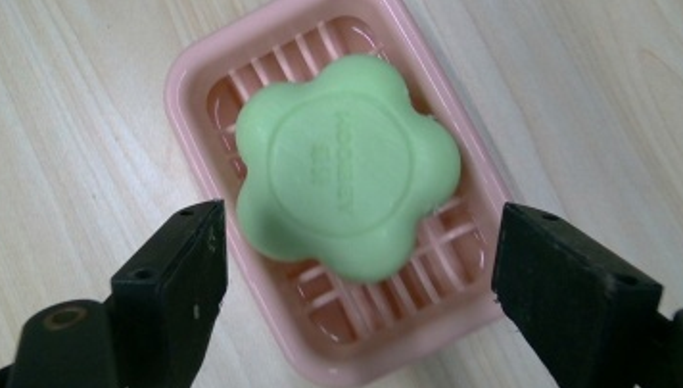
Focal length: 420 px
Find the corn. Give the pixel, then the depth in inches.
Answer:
Not visible
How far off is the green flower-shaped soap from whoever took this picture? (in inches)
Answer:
4.4
